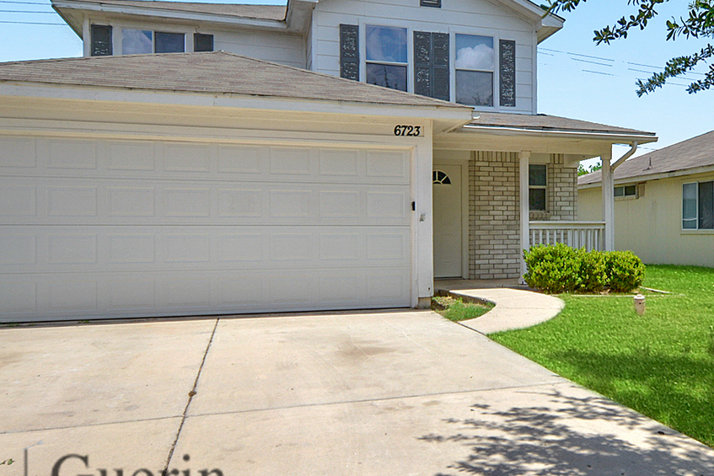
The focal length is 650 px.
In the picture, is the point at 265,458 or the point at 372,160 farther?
the point at 372,160

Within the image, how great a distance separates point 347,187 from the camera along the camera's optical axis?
9.50 meters

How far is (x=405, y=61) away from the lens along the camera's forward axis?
43.4 ft

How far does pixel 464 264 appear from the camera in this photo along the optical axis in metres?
13.3

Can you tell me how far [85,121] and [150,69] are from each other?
1.27 metres

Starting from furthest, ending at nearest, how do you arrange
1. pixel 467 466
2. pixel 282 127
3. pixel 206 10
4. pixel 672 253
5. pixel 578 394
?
pixel 672 253 → pixel 206 10 → pixel 282 127 → pixel 578 394 → pixel 467 466

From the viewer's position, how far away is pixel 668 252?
18.5 meters

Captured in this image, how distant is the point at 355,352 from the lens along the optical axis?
660 cm

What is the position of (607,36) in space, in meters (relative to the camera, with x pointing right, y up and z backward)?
(1.93, 1.55, -4.79)

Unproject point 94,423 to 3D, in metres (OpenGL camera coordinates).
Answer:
(-1.68, -1.22, -4.59)

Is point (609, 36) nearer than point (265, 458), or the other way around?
point (265, 458)

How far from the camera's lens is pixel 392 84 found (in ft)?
43.3

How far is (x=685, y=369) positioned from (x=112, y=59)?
8.84 m

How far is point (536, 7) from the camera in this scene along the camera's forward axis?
1336 centimetres

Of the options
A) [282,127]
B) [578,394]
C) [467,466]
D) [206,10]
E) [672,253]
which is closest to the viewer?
[467,466]

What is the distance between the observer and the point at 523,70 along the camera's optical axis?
44.2 feet

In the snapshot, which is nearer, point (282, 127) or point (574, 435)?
point (574, 435)

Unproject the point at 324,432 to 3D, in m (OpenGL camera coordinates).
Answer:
(-0.18, -1.22, -4.17)

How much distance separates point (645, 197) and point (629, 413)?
17.3 meters

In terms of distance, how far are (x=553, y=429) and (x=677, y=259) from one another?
16.1 metres

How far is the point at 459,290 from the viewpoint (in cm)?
1086

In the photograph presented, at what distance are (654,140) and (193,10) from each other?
994cm

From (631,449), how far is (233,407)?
274 cm
